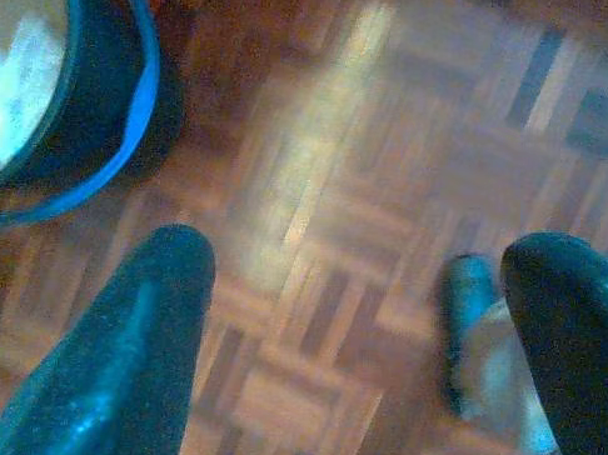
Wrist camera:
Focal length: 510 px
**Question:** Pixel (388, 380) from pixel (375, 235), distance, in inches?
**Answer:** about 7.5 inches

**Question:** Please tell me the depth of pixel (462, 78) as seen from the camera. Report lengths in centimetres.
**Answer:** about 61.9 centimetres

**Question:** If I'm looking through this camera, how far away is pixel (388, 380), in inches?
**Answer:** about 25.7 inches

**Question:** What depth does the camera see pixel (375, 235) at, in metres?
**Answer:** about 0.648 metres

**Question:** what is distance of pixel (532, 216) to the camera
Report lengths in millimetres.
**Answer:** about 610 millimetres

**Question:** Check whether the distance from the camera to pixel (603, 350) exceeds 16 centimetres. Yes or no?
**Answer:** no

